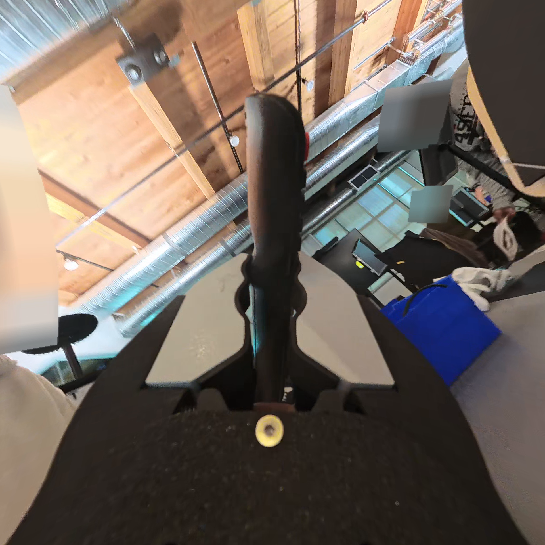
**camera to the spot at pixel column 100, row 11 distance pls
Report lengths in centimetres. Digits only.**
112.7

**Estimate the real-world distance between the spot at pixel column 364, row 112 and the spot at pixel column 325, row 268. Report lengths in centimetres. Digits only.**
432.2

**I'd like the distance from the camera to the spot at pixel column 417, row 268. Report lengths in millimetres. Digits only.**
1499

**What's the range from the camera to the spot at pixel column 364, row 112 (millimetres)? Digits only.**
3437

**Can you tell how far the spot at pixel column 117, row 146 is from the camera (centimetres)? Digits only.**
232.2

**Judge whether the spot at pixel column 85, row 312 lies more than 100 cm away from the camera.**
Yes.

